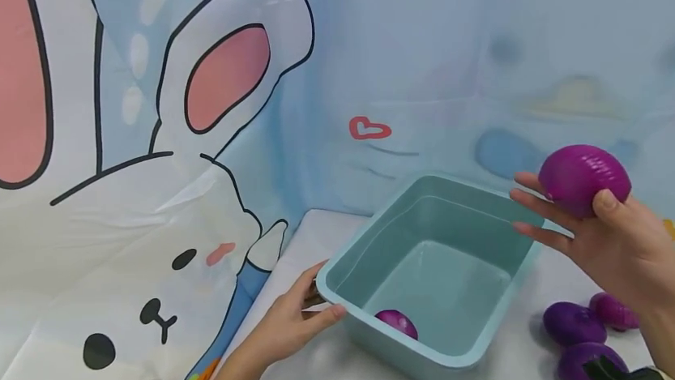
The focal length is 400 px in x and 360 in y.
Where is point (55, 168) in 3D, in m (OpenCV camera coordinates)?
(-0.240, -0.020, 0.332)

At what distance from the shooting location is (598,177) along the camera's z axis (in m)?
0.344

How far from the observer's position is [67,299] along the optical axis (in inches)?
14.78

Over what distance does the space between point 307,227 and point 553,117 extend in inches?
20.35

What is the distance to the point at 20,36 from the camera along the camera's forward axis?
0.301m

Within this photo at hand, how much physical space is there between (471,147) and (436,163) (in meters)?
0.063

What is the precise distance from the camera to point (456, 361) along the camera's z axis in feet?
1.451

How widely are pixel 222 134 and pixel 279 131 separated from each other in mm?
166

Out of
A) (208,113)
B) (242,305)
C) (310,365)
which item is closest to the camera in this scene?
(208,113)

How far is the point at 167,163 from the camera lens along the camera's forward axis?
452 mm

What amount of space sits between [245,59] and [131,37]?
167 mm

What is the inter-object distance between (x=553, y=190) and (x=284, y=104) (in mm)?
436

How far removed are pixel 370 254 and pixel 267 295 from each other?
0.799ft

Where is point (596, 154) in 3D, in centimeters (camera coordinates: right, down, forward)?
(22.3, -3.4, 34.9)

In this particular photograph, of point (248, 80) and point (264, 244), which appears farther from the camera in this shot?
point (264, 244)

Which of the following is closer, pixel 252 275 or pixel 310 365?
pixel 310 365

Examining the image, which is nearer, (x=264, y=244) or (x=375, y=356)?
(x=375, y=356)

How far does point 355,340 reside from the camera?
2.112ft

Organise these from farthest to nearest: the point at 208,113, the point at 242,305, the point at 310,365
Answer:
the point at 242,305 → the point at 310,365 → the point at 208,113

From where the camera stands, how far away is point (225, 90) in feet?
1.706

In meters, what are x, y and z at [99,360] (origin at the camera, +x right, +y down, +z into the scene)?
(-0.246, 0.196, 0.408)

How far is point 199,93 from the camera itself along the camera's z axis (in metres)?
0.489

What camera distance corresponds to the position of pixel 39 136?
31.6cm
